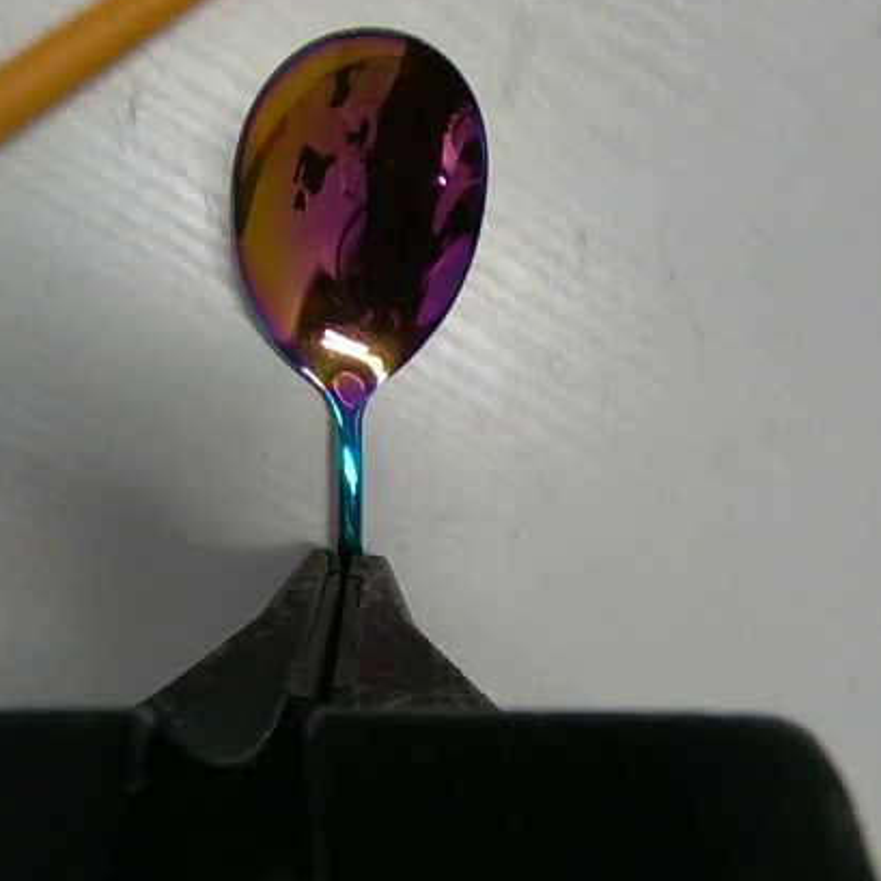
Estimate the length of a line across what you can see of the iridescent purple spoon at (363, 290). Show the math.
Real size ~ 3.5 cm
Edge pixels: (236, 245), (442, 319)
Size in the image = sqrt((442 - 236)**2 + (319 - 245)**2) = 219 px
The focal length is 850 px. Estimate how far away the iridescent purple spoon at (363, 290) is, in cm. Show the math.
Depth = focal length * real size / size in the image = 850 * 3.5 / 219 = 13.6 cm
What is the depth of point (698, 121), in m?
0.150
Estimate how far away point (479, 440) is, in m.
0.152
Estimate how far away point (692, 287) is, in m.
0.155
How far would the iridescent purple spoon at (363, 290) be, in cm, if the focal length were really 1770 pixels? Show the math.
Depth = focal length * real size / size in the image = 1770 * 3.5 / 219 = 28.3 cm
